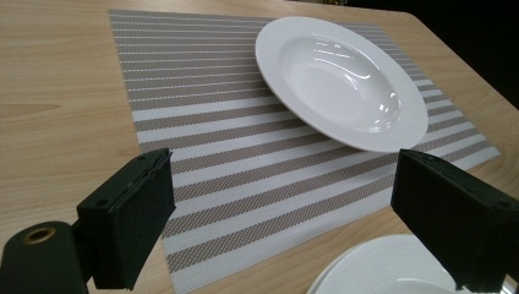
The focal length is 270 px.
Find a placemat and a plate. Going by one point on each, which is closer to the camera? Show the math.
Placemat: pixel (273, 184), depth ≈ 22.9 cm
Plate: pixel (332, 76), depth ≈ 33.9 cm
Depths: 22.9 < 33.9
Answer: placemat
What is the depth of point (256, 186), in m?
0.22
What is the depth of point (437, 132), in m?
0.36
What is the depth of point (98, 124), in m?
0.21
